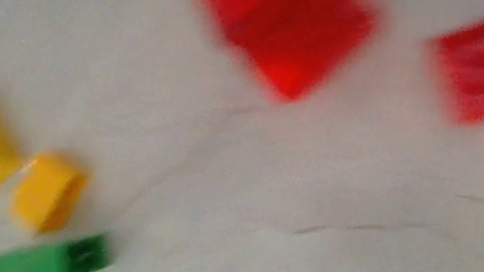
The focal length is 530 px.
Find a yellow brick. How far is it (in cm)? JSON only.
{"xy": [48, 190], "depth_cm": 22.6}
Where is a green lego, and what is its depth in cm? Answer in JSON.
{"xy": [73, 259], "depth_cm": 21.1}
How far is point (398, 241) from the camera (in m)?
0.20
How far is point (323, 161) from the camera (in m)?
0.21
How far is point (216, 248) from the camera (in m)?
0.22
